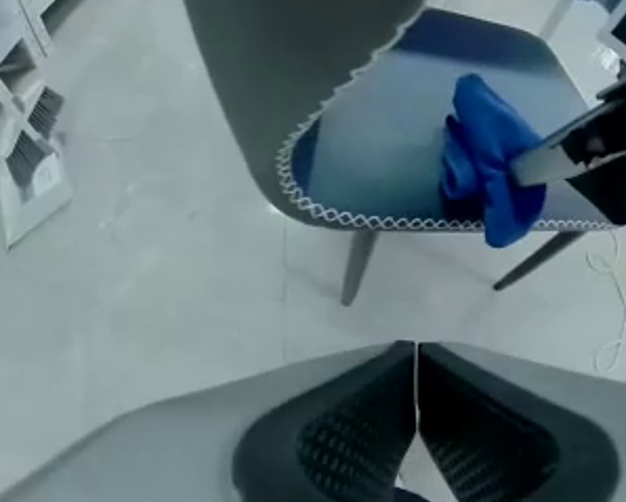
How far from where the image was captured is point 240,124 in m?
0.178

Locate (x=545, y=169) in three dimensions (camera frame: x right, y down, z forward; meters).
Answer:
(0.159, -0.054, 0.175)

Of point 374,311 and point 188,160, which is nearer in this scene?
point 374,311

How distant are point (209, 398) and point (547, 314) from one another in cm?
75.5

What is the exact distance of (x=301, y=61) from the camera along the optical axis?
105 millimetres

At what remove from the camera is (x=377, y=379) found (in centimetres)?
9.0

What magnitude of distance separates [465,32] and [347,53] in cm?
39.5

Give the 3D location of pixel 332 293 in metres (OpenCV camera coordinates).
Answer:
(0.038, 0.084, 0.643)

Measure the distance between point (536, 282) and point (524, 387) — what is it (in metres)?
0.716

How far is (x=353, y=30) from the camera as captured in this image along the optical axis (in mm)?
82

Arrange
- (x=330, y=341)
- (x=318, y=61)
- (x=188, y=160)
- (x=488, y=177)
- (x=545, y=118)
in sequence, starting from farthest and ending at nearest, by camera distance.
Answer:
(x=188, y=160) → (x=330, y=341) → (x=545, y=118) → (x=488, y=177) → (x=318, y=61)

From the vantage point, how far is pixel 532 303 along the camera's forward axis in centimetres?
60.5

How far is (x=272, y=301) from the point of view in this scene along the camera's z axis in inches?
25.30

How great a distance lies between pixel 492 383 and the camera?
0.074 metres

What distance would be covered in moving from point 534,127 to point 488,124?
0.117 metres

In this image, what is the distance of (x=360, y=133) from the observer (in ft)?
0.863

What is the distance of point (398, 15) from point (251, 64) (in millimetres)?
76

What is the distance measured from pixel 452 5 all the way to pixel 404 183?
1.398m

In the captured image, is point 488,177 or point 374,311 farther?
point 374,311

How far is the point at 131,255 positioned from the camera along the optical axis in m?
0.683

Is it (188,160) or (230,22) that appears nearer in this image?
(230,22)

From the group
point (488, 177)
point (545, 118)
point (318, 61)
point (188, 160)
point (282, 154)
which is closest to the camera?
point (318, 61)

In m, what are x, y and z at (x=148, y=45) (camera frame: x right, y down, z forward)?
(-0.592, -0.641, 0.925)
